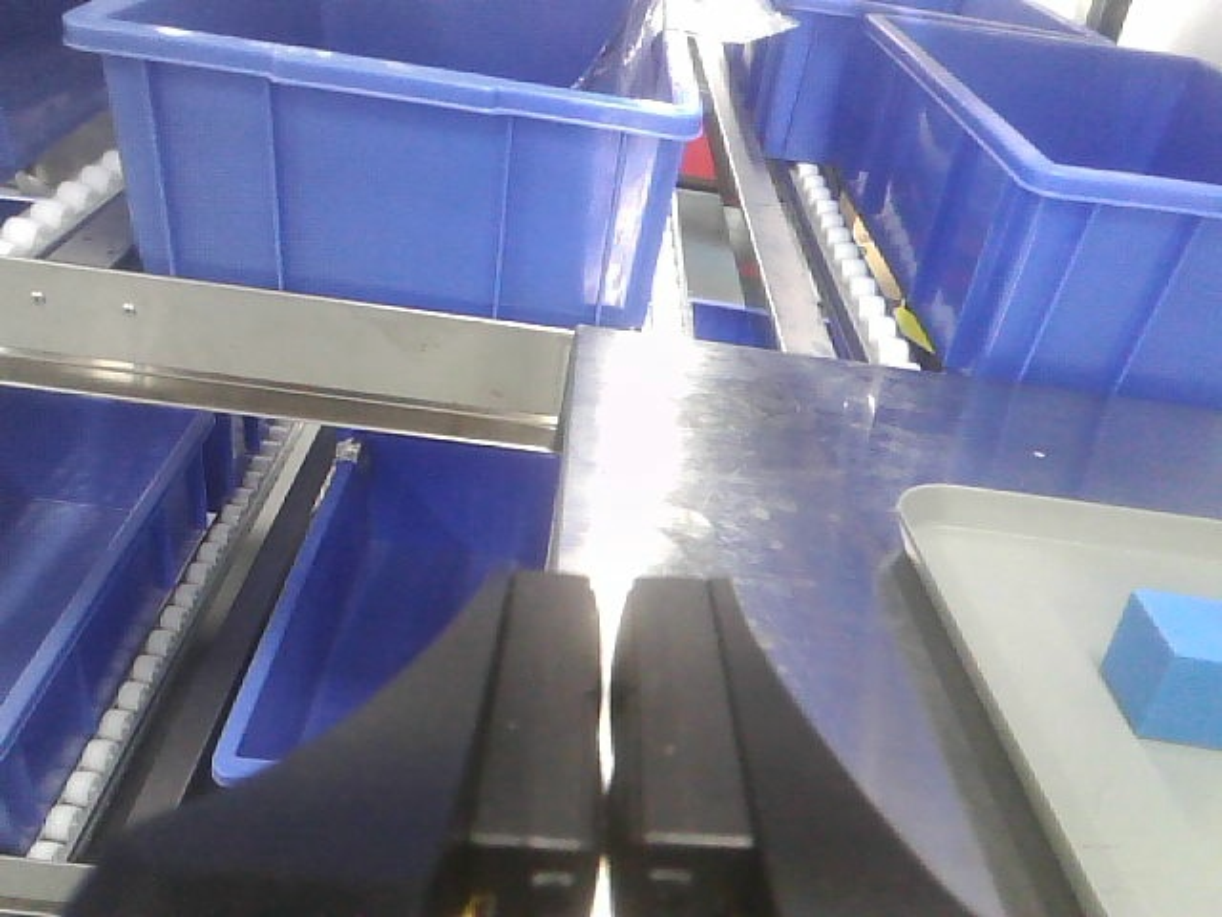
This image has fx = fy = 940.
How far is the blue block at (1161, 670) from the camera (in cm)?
30.1
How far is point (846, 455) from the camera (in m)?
0.466
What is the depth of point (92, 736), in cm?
91.4
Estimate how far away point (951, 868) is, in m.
0.264
